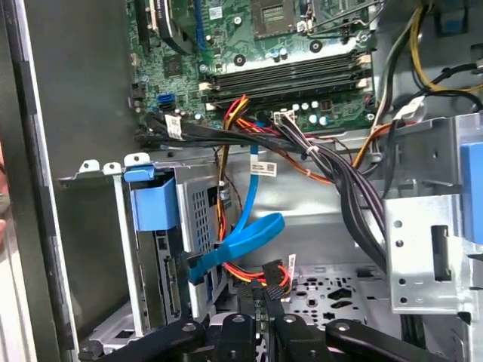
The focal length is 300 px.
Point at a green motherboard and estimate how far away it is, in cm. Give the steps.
Pixel: (257, 49)
Endpoints: (133, 65), (371, 65)
Size in the image = 371 - 133 = 238 px
Actual size ≈ 24.1 cm
Distance = focal length × actual size / size in the image = 300 × 24.1 / 238 = 30.4 cm
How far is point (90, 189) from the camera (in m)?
0.249
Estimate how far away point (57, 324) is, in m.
0.187
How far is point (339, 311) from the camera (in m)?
0.241
